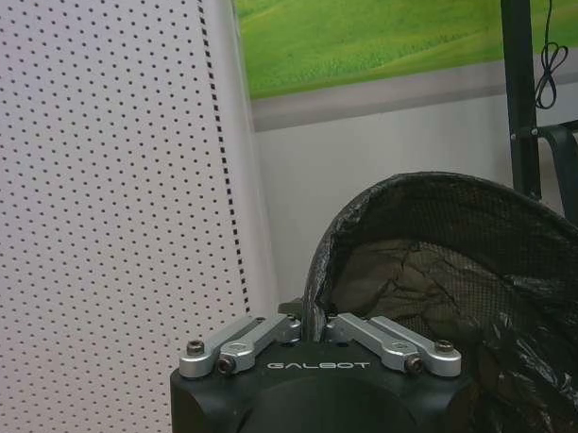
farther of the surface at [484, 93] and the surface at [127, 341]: the surface at [484, 93]
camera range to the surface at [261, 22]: 95.8 centimetres
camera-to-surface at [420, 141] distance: 97.5 centimetres
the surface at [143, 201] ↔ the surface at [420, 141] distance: 74.3 centimetres
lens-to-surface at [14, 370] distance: 51.7 centimetres
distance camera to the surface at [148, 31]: 47.4 centimetres
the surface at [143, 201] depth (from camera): 49.4 centimetres
